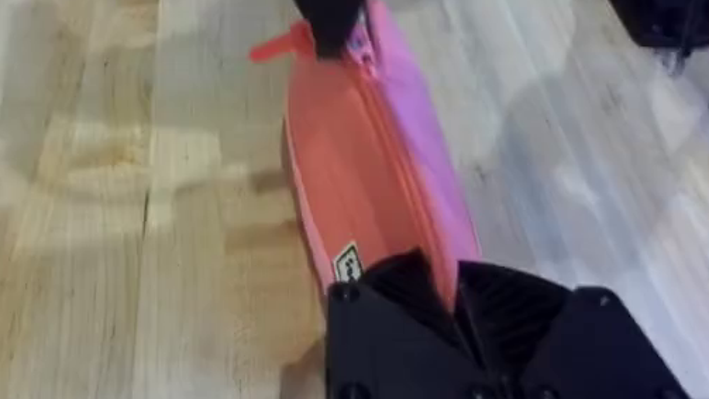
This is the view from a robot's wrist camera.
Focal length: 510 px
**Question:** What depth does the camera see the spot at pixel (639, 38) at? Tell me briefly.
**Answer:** 44.0 centimetres, roughly.

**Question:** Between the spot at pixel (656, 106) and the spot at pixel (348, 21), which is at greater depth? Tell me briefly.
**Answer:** Farther: the spot at pixel (656, 106)

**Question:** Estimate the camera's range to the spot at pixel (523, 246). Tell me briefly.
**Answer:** Maybe 31.8 centimetres.

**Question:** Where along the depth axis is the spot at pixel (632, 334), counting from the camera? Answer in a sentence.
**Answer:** The depth is 14.5 centimetres.

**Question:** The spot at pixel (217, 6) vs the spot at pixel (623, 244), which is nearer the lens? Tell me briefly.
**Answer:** Closer: the spot at pixel (623, 244)

